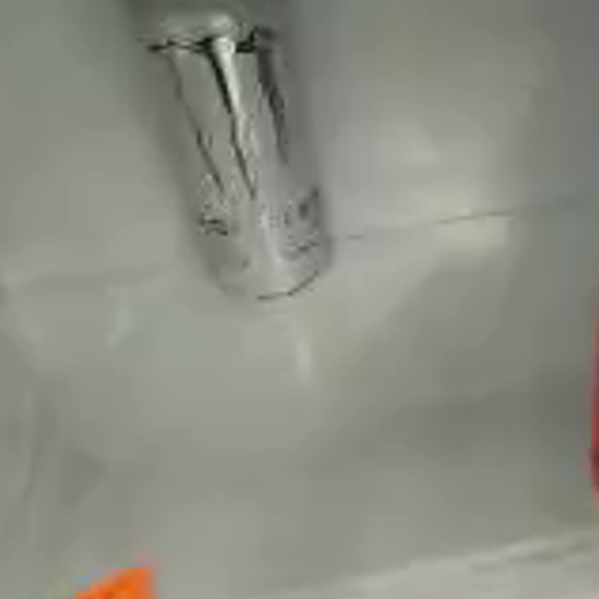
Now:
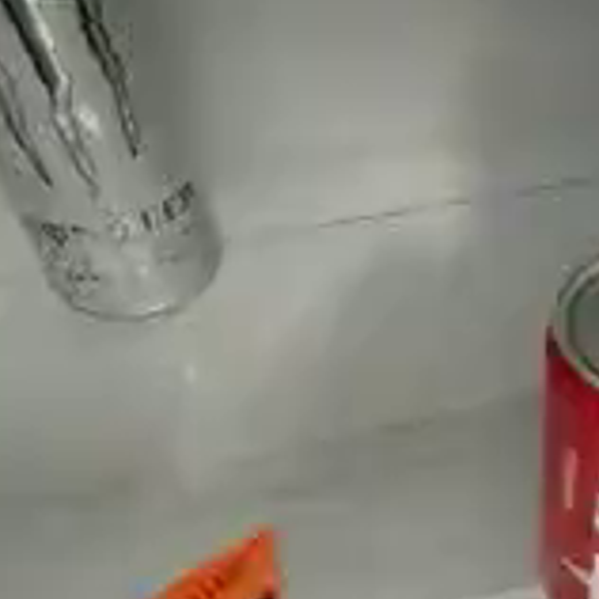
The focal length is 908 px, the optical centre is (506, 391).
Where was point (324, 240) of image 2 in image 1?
[409, 240]
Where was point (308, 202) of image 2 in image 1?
[399, 209]
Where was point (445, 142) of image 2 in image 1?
[507, 161]
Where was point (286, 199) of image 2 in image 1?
[381, 206]
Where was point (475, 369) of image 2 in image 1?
[525, 350]
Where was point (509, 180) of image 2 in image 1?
[557, 191]
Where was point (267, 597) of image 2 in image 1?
moved
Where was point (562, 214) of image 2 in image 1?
out of view
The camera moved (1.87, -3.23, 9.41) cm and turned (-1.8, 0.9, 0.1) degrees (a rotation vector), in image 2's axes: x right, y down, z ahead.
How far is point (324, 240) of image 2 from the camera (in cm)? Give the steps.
Match in image 1: (409, 240)
Lens distortion: small
Without the rotation = (409, 240) rotated by (1.8, -0.9, -0.1) degrees = (394, 210)
Parallax in x = 394 - 324 = 70 px
Pixels from centre = 394 - 506 = -112 px
Depth = (focal length * move right - pixels from centre * move ahead) / parallax = (908 * 1.87 - (-112) * 9.41) / 70 = (1697.96 - (-1053.92)) / 70 = 2751.88 / 70 = 39.3 cm
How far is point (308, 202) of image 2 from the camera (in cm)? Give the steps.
Match in image 1: (399, 209)
Lens distortion: small
Without the rotation = (399, 209) rotated by (1.8, -0.9, -0.1) degrees = (383, 179)
Parallax in x = 383 - 308 = 75 px
Pixels from centre = 383 - 506 = -123 px
Depth = (focal length * move right - pixels from centre * move ahead) / parallax = (908 * 1.87 - (-123) * 9.41) / 75 = (1697.96 - (-1157.43)) / 75 = 2855.39 / 75 = 38.1 cm
